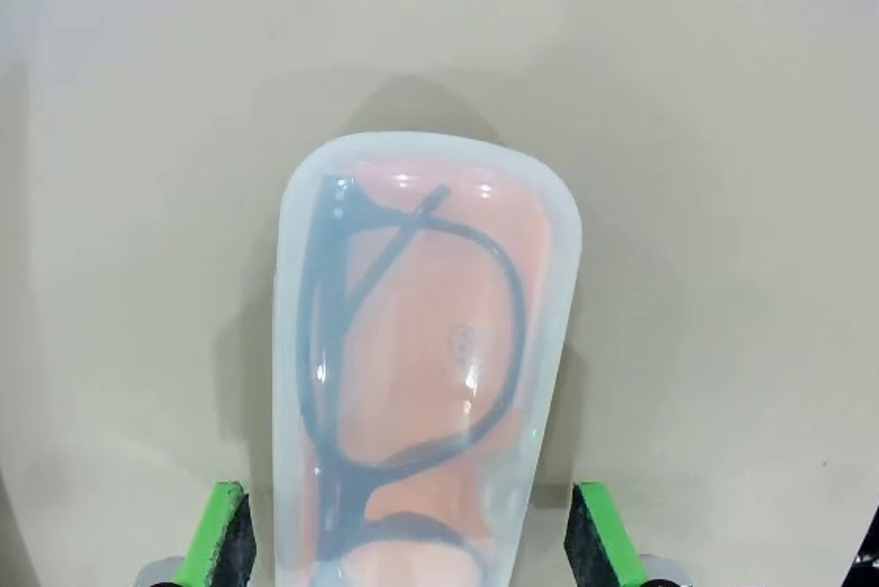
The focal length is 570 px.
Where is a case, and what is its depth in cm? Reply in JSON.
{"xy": [421, 435], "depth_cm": 12.5}
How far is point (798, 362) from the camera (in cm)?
14.9
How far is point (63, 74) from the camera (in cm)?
11.2
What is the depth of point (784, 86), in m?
0.122
